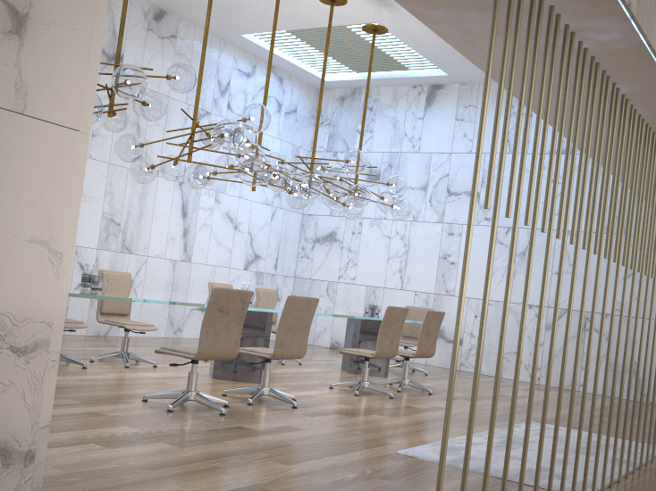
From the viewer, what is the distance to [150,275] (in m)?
12.2

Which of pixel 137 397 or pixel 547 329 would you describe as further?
pixel 547 329

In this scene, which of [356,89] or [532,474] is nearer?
[532,474]

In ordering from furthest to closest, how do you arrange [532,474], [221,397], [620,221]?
[221,397] → [532,474] → [620,221]

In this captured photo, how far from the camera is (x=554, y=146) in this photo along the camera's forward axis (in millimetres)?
3715

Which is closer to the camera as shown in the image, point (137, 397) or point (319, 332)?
point (137, 397)

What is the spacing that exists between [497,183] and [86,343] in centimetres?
817

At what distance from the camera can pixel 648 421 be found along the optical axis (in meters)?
9.46

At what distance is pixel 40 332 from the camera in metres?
1.06

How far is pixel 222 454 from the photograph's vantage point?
15.7 feet

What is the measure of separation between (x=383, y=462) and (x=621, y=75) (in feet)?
9.17

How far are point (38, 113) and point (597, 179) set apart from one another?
3852 millimetres

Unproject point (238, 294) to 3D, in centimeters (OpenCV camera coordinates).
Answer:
(-71, 39, 628)

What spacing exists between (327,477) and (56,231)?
3.77 m

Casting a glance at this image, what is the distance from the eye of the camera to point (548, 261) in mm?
3770

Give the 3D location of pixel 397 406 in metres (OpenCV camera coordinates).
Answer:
(0.70, 1.62, 7.97)

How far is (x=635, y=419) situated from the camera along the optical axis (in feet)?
31.4

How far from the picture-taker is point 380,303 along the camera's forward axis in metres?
14.4

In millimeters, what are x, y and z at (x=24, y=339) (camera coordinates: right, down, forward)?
(-403, 125, 1043)

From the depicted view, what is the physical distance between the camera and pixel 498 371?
10.9 ft

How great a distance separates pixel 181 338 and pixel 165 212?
2.09 metres

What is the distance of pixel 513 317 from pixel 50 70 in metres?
12.6

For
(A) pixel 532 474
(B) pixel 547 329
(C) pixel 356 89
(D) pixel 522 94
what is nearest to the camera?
(D) pixel 522 94
